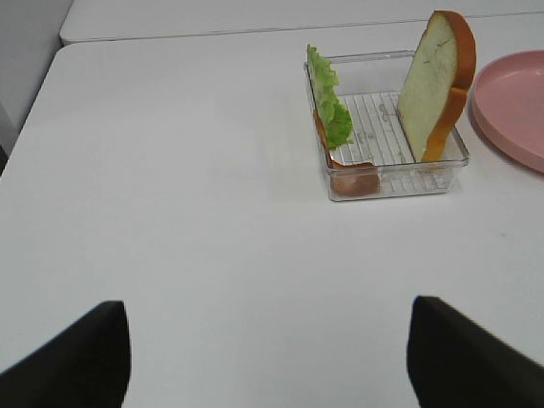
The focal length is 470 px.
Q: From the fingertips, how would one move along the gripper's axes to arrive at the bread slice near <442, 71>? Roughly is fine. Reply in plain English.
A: Using the gripper's own axes, the move from the fingertips to the bread slice near <442, 71> is 0.17 meters to the right, 0.03 meters up and 0.35 meters forward.
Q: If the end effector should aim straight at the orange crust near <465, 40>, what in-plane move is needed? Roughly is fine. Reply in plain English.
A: Depth aside, aligning with the orange crust near <465, 40> needs a move of 0.18 meters to the right and 0.06 meters up.
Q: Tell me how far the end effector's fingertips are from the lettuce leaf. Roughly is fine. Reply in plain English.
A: The separation between the fingertips and the lettuce leaf measures 0.39 meters.
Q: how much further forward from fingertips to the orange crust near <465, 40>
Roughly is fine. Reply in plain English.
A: The gripper's remaining advance to be level with the orange crust near <465, 40> is 0.33 meters.
